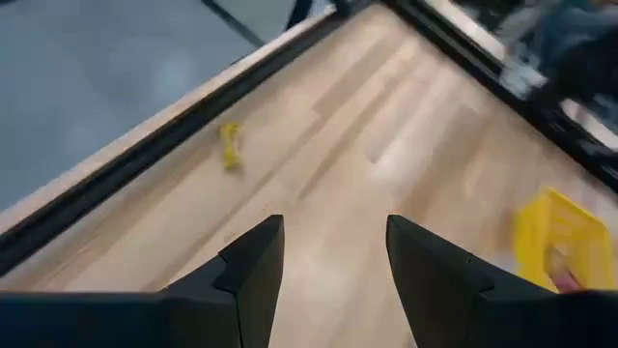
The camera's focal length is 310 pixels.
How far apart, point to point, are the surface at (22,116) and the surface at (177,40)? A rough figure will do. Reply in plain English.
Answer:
In the real scene, the surface at (22,116) and the surface at (177,40) are separated by 69 centimetres, point to point.
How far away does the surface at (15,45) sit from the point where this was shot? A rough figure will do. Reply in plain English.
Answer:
The camera is separated from the surface at (15,45) by 119 centimetres.
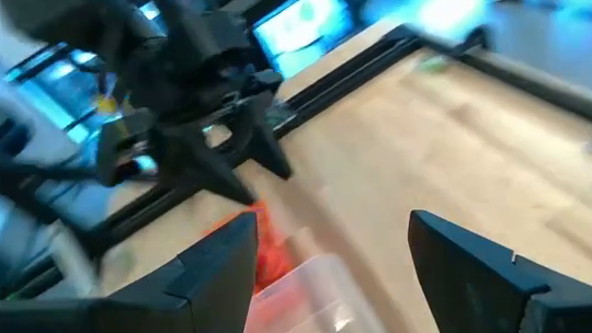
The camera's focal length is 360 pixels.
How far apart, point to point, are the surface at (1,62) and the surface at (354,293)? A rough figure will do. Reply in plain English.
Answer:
In the real scene, the surface at (1,62) and the surface at (354,293) are separated by 324 centimetres, point to point.
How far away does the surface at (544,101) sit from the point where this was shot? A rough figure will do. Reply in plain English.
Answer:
The camera is separated from the surface at (544,101) by 47 centimetres.
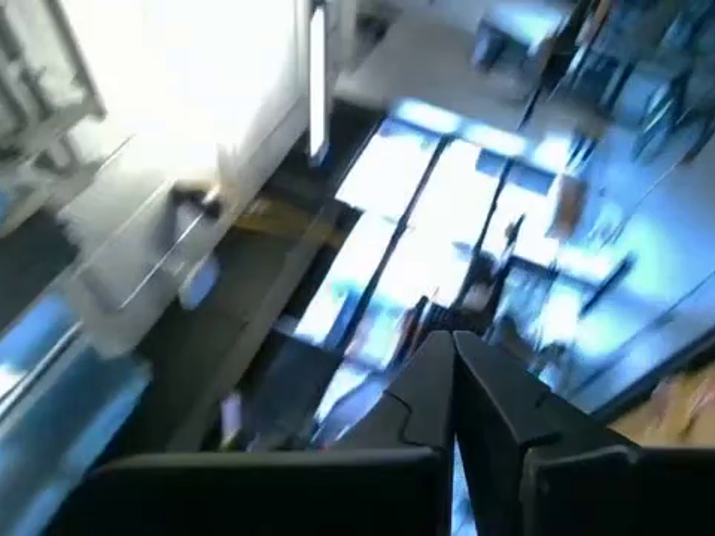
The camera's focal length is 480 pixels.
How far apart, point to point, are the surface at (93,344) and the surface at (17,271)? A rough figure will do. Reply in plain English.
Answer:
In the real scene, the surface at (93,344) and the surface at (17,271) are separated by 59 centimetres, point to point.
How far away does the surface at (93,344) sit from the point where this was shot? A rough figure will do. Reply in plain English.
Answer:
The camera is separated from the surface at (93,344) by 253 centimetres.
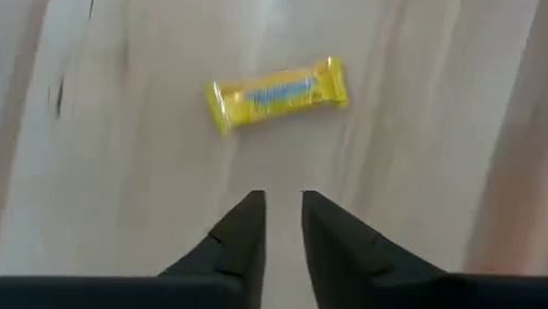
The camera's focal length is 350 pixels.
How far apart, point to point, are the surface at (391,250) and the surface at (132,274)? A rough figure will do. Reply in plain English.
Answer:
In the real scene, the surface at (391,250) and the surface at (132,274) are separated by 12 centimetres, point to point.
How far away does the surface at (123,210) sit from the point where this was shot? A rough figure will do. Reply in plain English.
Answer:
The camera is separated from the surface at (123,210) by 15 centimetres.
